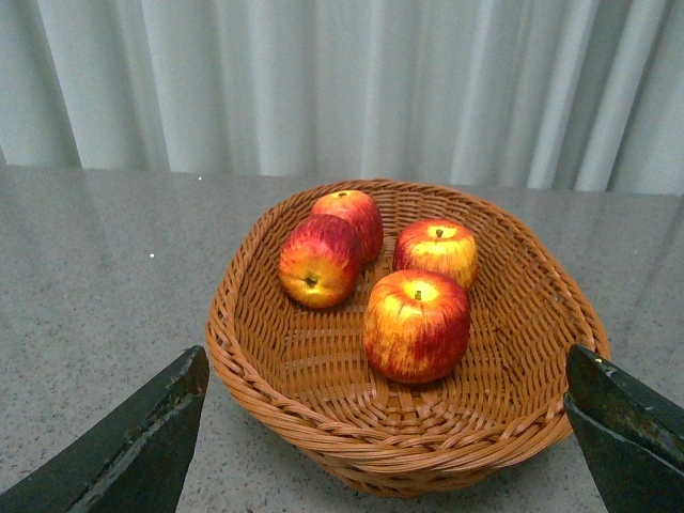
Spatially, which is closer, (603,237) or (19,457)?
(19,457)

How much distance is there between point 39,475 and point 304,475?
7.70 inches

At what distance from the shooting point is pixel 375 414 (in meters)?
0.26

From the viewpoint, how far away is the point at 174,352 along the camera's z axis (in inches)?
12.71

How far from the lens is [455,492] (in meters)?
0.23

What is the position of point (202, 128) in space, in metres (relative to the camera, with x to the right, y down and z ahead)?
(-0.222, -0.214, 0.677)

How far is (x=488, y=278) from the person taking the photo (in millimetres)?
370

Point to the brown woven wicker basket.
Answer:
(267, 375)

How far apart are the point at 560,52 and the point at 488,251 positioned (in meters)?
0.38

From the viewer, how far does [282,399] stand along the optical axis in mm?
195

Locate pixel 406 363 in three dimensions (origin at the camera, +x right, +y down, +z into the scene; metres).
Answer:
(0.039, 0.061, 0.256)

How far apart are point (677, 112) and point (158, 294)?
2.332 ft

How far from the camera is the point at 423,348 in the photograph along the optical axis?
248 millimetres

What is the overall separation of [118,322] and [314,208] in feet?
0.63

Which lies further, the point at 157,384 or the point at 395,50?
the point at 395,50

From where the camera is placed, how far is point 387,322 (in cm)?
25.2

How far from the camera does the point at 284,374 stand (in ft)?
0.93

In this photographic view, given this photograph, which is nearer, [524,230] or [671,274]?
[524,230]
